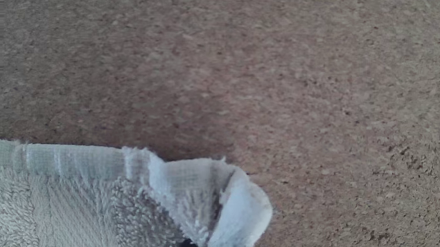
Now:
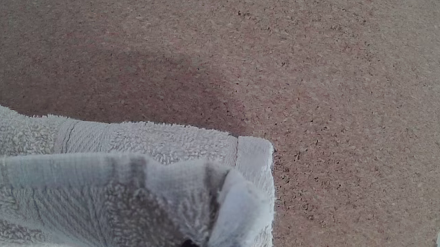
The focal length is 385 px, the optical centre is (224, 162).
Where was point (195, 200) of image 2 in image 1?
moved
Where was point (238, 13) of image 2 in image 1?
[371, 240]
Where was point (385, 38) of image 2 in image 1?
out of view
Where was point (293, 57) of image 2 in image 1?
out of view
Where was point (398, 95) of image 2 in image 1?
out of view
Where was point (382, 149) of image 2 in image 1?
out of view
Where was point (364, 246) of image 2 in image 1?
out of view
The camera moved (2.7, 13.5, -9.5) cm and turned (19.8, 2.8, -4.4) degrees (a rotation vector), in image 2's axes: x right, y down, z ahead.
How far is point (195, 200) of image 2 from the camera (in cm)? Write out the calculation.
Match in image 1: it moved, so can't triangulate
Estimated depth ≈ 9.4 cm
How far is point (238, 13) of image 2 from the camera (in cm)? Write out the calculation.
Match in image 1: (371, 240)
Lens distortion: too large to triangulate
Estimated depth ≈ 18.3 cm
